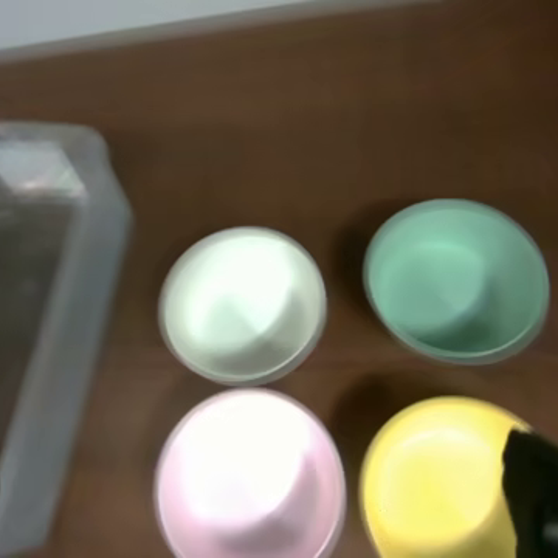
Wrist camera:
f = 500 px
How far are the tips of the gripper jaws from the yellow cup at (436, 513)?
About 30.1 cm.

How far are the tips of the gripper jaws from the pale green cup at (456, 273)?
About 35.7 cm.

How far are the tips of the gripper jaws from the pink bowl at (250, 478)?
About 29.1 cm.

